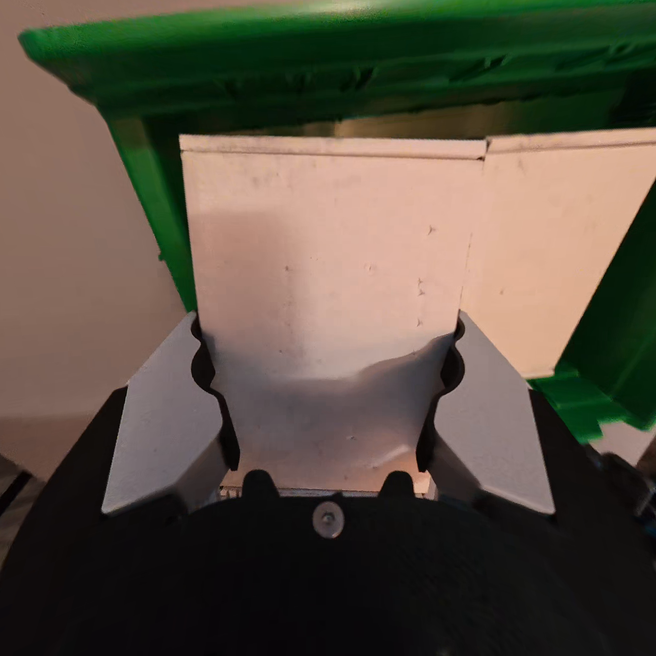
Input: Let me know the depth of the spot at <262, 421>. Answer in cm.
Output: 12.4 cm
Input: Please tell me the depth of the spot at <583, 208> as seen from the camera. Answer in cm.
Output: 14.8 cm
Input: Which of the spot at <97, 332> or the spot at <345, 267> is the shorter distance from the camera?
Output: the spot at <345, 267>
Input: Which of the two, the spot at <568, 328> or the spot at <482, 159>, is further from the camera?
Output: the spot at <568, 328>
